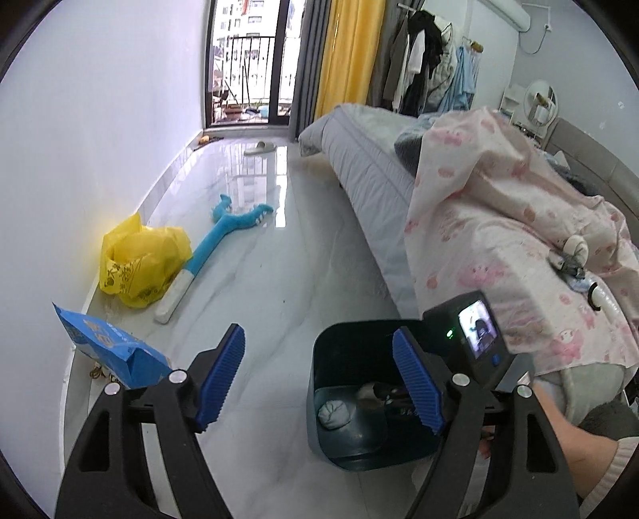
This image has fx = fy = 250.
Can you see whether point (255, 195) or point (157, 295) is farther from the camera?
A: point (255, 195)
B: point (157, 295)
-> A: point (255, 195)
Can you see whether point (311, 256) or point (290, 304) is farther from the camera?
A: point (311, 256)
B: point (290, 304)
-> A: point (311, 256)
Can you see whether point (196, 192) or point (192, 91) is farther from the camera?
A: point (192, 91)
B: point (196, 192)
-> A: point (192, 91)
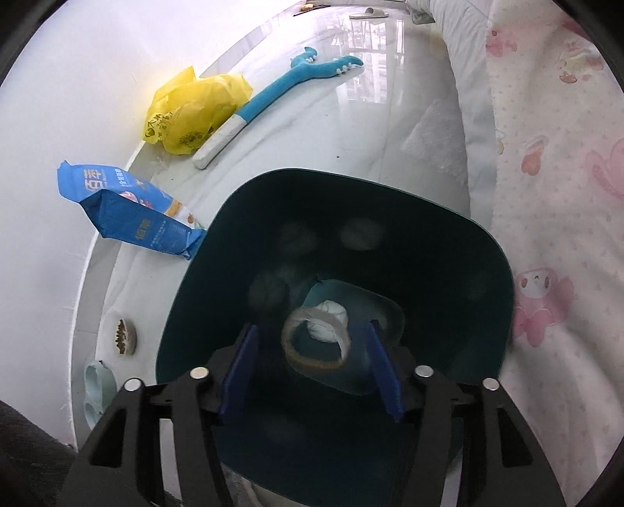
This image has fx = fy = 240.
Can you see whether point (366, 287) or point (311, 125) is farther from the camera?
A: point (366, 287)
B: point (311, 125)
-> B: point (311, 125)
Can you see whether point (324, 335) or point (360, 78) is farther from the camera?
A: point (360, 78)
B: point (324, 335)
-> A: point (360, 78)
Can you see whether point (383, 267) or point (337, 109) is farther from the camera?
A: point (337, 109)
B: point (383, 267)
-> A: point (337, 109)
